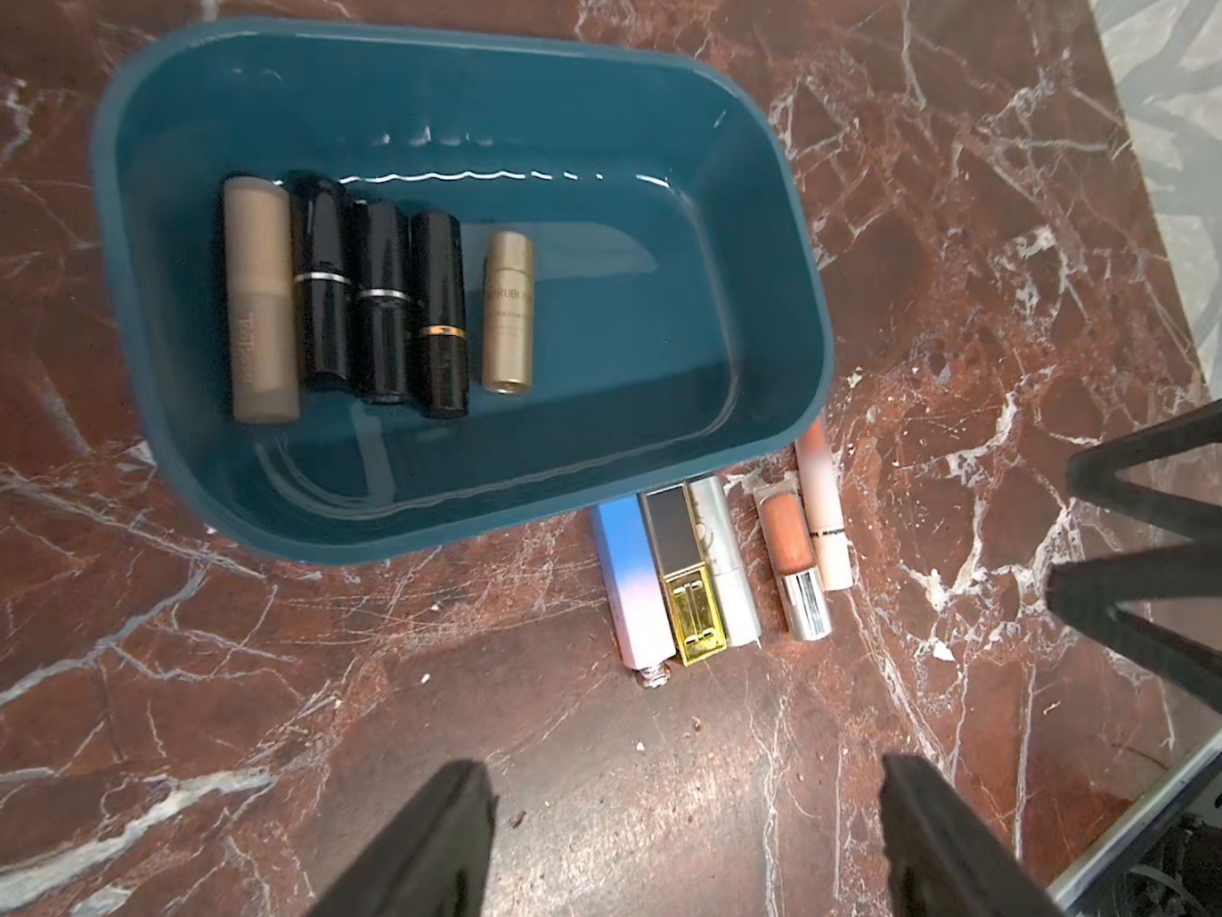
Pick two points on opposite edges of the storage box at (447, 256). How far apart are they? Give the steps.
Physical size ≈ 24.9 cm
Edges: (119, 333), (790, 176)
Apparent size = √((790 - 119)² + (333 - 176)²) = 689 px
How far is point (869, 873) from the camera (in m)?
0.312
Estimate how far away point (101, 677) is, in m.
0.199
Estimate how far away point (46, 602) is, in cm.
19.6
